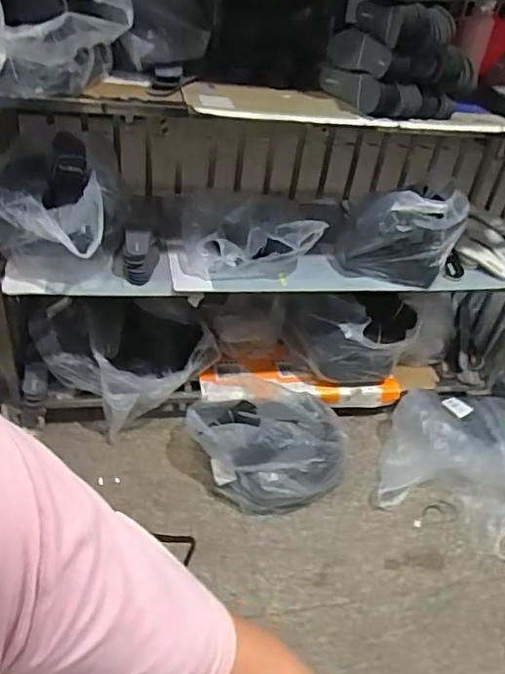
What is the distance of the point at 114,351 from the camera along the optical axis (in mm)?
1649

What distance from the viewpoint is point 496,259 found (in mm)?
1664

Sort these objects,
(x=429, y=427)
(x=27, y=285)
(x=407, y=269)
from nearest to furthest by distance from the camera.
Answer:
(x=27, y=285) → (x=407, y=269) → (x=429, y=427)

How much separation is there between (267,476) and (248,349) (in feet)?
1.538

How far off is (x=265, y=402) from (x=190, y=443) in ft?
0.828

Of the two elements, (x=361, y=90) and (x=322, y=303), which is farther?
(x=322, y=303)

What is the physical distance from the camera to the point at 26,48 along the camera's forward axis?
1.010m

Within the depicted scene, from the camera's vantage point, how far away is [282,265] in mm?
1524

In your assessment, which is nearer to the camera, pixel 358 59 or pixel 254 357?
pixel 358 59

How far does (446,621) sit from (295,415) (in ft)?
2.088

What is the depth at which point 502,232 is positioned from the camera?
69.08 inches

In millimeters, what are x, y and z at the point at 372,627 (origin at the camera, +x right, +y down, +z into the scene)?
(288, 693, 1395)

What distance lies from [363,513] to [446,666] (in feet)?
1.332

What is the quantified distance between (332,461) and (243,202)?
76.4 centimetres

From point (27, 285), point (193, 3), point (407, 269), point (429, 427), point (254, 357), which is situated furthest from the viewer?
point (254, 357)

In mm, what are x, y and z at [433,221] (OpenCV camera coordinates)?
(450, -287, 1410)

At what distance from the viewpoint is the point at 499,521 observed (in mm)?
1638

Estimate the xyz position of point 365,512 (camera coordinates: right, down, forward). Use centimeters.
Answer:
(31.6, 49.1, 162.4)

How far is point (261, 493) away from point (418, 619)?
0.479 metres

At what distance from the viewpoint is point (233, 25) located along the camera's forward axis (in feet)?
4.509

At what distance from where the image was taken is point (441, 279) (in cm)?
162.1

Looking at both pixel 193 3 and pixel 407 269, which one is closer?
pixel 193 3

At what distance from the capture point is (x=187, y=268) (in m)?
1.463
